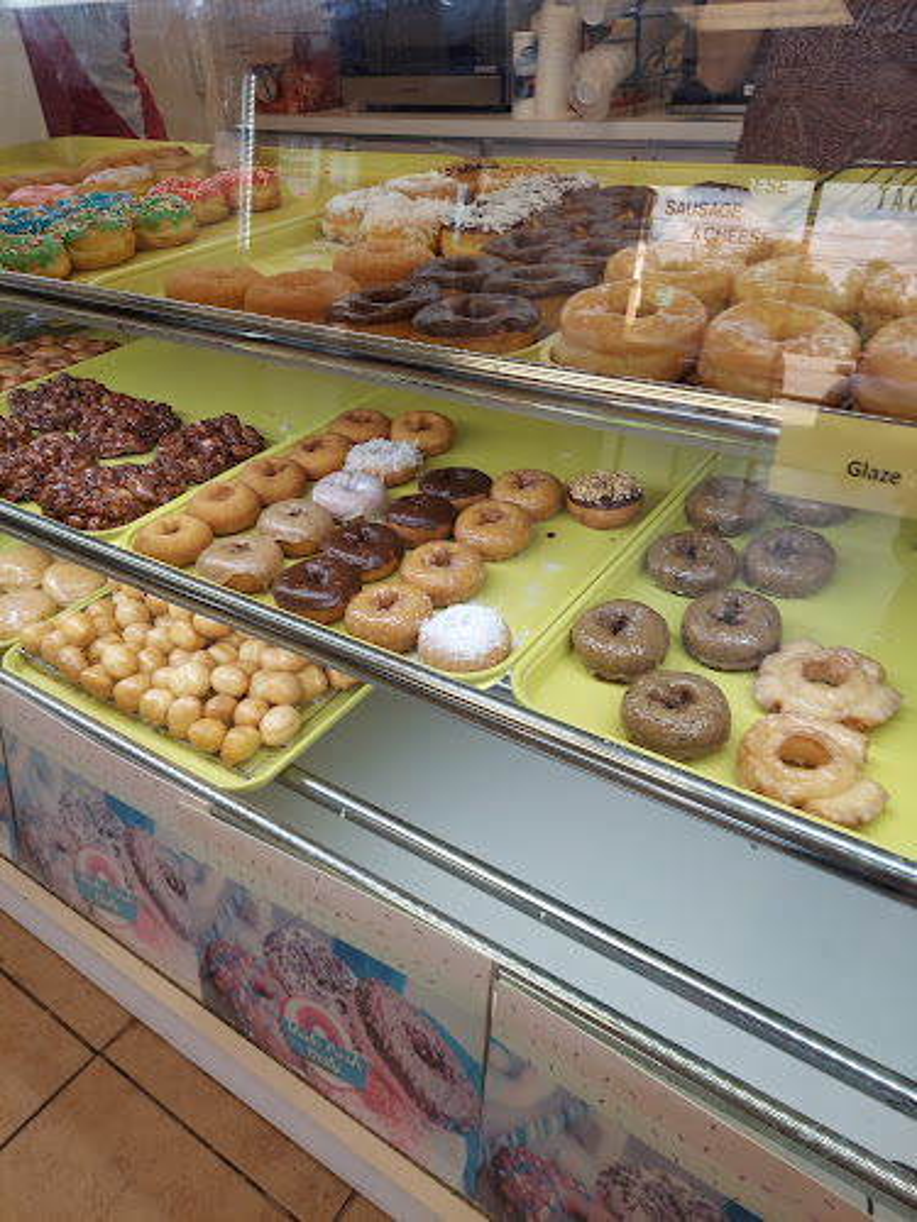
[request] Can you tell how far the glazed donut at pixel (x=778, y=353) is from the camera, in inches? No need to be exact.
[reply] 34
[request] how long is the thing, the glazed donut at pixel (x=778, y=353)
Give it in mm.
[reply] 98
